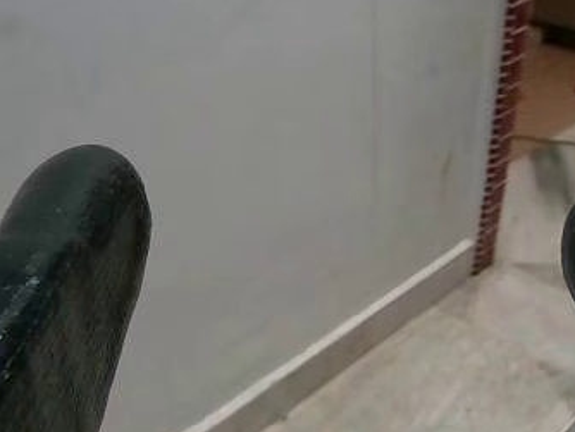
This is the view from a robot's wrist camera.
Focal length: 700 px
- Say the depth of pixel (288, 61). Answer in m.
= 0.835
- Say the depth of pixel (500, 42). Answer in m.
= 1.103
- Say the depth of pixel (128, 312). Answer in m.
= 0.099
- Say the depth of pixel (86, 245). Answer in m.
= 0.079
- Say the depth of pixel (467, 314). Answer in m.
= 1.263
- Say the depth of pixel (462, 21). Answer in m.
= 1.033
